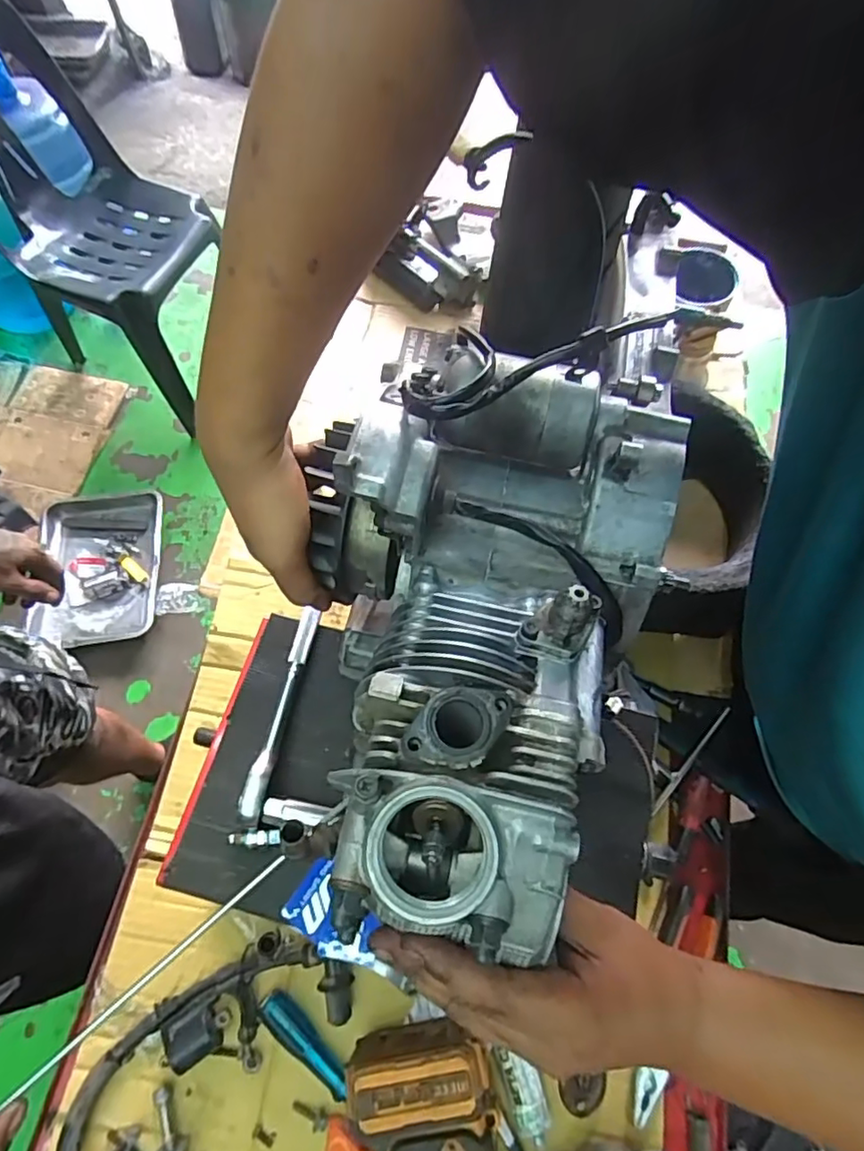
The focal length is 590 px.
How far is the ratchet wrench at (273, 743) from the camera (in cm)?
47.4
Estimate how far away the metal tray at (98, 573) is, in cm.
138.8
